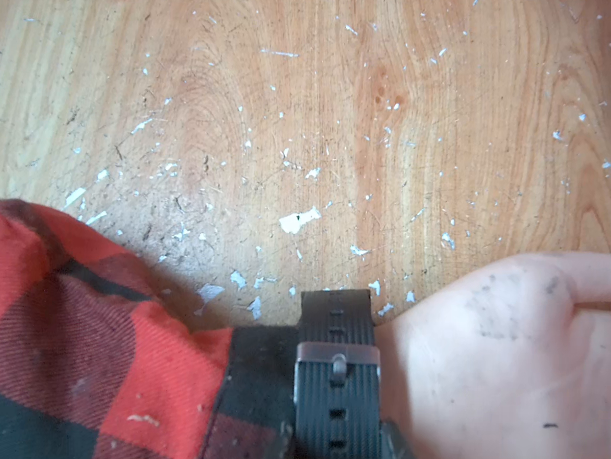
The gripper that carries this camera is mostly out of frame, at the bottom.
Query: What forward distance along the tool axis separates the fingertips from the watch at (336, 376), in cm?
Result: 0.6cm
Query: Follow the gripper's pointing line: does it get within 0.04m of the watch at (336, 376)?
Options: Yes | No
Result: Yes
